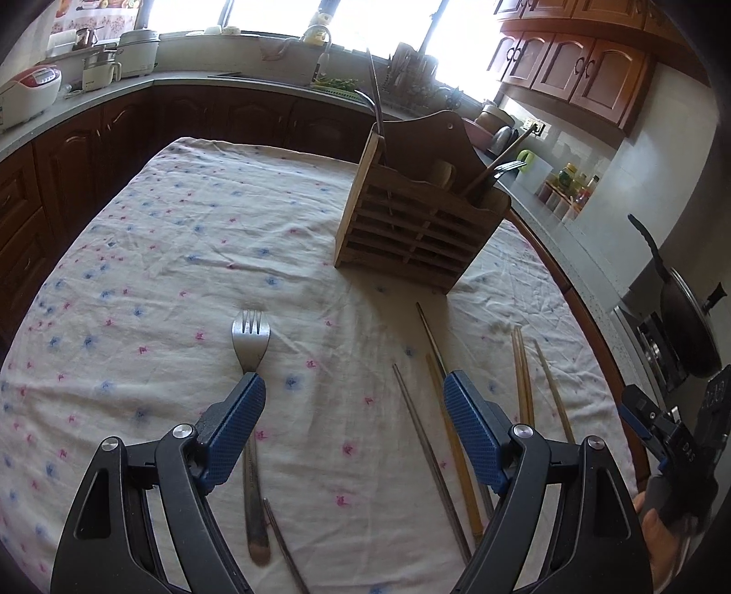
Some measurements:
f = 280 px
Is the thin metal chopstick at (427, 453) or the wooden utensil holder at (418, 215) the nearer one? the thin metal chopstick
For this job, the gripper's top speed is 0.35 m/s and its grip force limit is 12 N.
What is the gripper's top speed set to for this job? 0.35 m/s
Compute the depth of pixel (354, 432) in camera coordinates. approximately 18.0 cm
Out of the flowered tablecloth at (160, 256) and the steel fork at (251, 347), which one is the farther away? the flowered tablecloth
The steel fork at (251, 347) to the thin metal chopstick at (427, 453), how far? approximately 15.0 cm
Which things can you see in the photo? A fork, several chopsticks, a wooden utensil holder, a patterned cloth, cabinets, a rice cooker, bottles and a pan.
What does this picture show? A gripper with blue-padded fingers is over a cloth-covered table in a kitchen, with utensils lying on the cloth and a wooden holder behind them.
